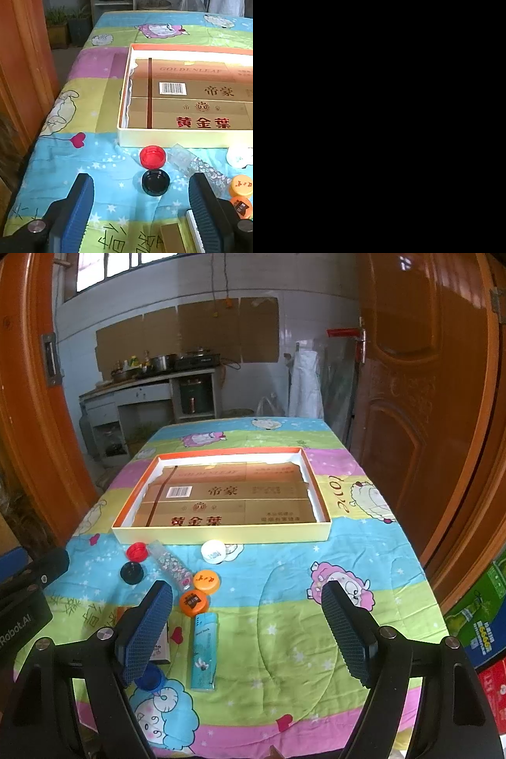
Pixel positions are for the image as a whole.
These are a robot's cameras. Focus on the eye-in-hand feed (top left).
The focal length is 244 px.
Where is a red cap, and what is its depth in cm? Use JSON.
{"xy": [152, 157], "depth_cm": 28.4}
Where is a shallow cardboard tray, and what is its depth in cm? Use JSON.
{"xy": [219, 138], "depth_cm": 28.6}
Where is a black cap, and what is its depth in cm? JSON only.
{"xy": [155, 182], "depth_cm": 25.3}
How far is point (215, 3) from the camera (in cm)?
148.0
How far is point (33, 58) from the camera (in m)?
0.297
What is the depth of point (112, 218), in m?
0.231
